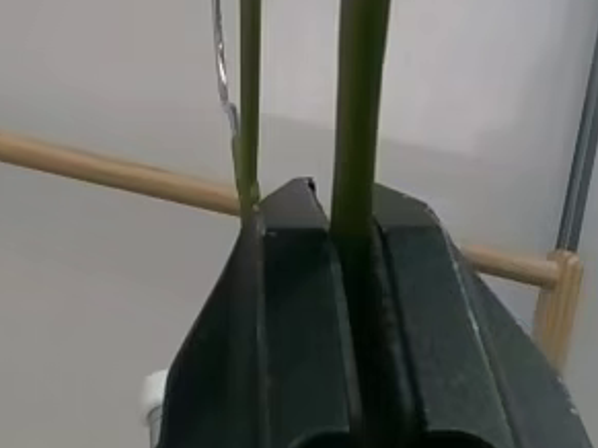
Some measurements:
### Camera distance of the spot at pixel x=479, y=327?
7.0 centimeters

### In terms of depth, which comes first from the camera: the spot at pixel x=354, y=75 or the spot at pixel x=54, y=169?
The spot at pixel x=354, y=75

### What depth would a depth sensor at the camera report for the spot at pixel x=126, y=181?
75.2 centimeters

